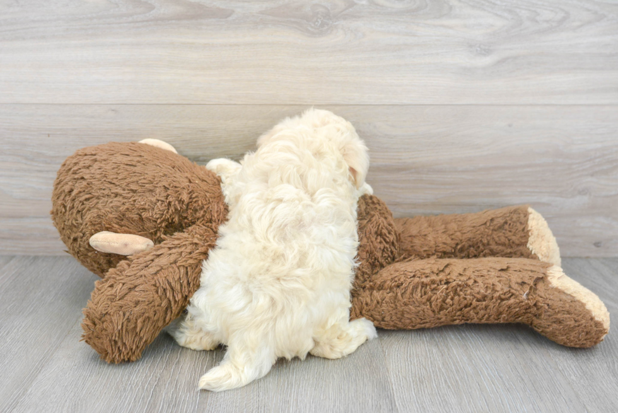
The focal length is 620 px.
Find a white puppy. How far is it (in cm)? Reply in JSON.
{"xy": [282, 253], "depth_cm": 52.0}
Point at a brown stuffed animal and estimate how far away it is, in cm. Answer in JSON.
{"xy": [384, 276], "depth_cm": 58.5}
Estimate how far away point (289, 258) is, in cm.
51.7
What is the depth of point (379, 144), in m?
0.677
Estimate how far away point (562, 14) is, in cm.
63.5
